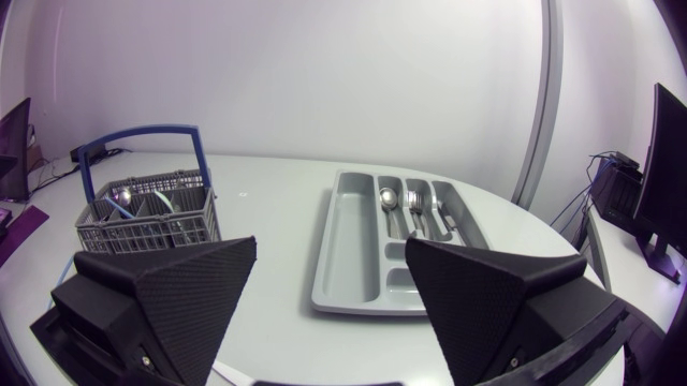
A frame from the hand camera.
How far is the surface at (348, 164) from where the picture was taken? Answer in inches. 30 in
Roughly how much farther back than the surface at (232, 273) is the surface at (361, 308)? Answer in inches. 7 in
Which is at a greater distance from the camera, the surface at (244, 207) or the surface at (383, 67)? the surface at (383, 67)
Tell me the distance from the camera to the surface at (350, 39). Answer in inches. 25 in
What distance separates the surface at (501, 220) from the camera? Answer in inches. 19 in
